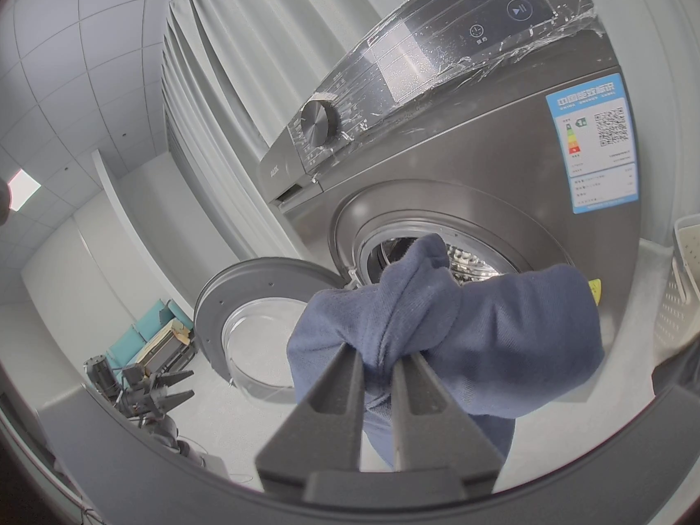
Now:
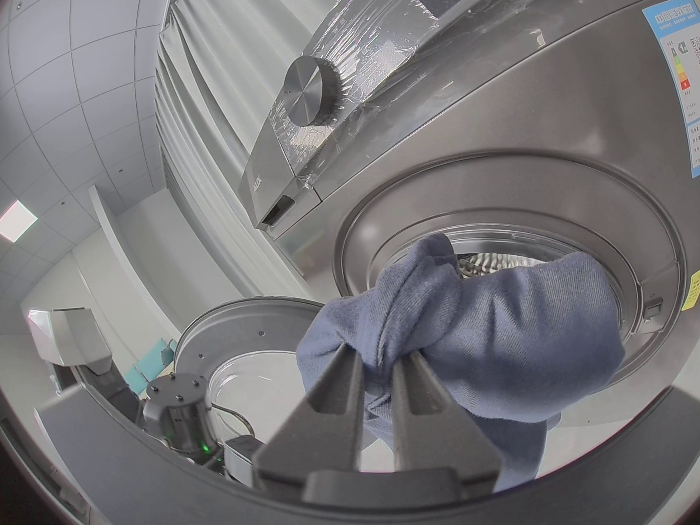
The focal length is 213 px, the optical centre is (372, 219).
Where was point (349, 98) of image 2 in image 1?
[344, 135]
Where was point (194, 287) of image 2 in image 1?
[193, 249]
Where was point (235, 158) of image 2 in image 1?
[243, 130]
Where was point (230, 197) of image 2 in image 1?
[236, 166]
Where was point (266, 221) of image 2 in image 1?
[279, 198]
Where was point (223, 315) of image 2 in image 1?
[241, 269]
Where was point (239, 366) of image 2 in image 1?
[249, 310]
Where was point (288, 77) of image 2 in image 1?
[304, 111]
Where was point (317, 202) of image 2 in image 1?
[320, 191]
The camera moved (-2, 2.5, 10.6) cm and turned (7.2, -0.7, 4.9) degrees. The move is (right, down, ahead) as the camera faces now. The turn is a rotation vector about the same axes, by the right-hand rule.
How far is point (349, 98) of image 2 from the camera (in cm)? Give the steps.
Match in image 1: (344, 135)
Lens distortion: too large to triangulate
Depth ≈ 14.8 cm
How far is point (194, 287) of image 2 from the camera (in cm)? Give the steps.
Match in image 1: (193, 249)
Lens distortion: too large to triangulate
Depth ≈ 252.9 cm
